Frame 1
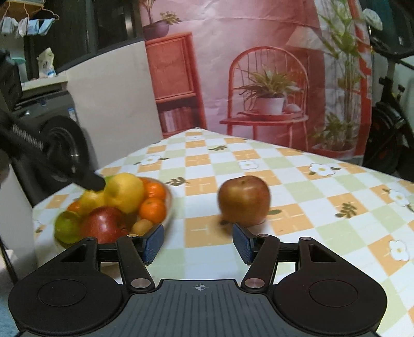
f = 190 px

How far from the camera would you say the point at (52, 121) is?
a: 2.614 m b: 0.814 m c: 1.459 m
b
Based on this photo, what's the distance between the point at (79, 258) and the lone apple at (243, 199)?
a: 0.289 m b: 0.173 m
b
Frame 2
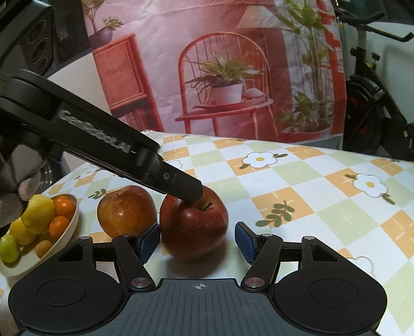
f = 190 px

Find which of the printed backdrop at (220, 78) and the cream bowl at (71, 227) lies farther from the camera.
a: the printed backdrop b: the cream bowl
a
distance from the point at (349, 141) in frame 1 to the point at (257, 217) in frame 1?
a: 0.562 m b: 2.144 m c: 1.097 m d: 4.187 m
c
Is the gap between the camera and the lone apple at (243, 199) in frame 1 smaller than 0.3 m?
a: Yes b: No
a
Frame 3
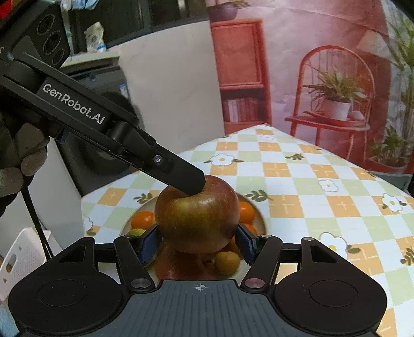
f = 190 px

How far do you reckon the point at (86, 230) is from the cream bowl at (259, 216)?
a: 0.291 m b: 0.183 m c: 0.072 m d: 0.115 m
a
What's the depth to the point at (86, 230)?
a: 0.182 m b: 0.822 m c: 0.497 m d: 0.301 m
d
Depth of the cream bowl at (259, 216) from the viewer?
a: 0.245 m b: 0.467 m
a
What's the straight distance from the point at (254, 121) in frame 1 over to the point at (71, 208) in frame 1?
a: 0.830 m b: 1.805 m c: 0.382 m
a
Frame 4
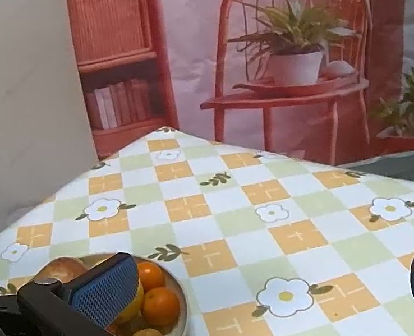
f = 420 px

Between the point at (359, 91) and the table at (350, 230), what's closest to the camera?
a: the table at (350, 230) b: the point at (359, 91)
a
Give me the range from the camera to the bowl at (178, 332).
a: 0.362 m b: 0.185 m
a
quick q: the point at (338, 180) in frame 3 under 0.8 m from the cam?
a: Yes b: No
a
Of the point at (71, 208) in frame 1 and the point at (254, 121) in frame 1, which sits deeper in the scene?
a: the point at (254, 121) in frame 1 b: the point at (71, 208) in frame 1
a
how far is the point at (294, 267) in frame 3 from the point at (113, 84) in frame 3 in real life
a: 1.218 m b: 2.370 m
a
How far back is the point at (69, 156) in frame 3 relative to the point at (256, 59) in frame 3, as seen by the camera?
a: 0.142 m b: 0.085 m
a
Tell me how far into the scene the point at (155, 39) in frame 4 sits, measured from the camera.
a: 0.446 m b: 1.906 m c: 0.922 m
c
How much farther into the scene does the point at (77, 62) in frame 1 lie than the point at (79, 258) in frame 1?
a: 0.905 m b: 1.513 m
a
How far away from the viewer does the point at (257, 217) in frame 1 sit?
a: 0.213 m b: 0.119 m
a
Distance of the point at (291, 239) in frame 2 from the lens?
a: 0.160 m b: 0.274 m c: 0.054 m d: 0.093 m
a
